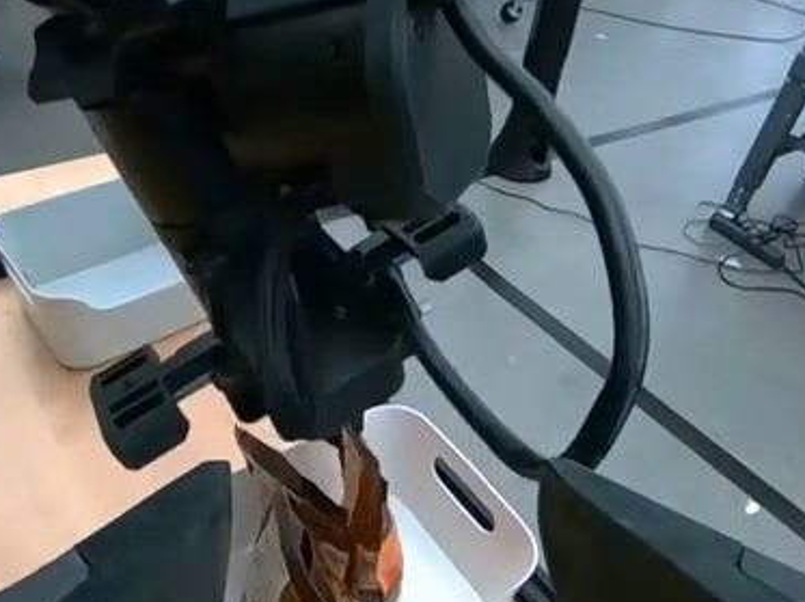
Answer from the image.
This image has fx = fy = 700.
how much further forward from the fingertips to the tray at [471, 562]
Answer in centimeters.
26.6 cm ahead.
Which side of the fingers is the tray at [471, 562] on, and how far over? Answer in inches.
It's 3.3 in right.
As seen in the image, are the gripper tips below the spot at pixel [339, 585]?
No.
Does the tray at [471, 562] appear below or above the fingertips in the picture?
In the picture, the tray at [471, 562] is below the fingertips.
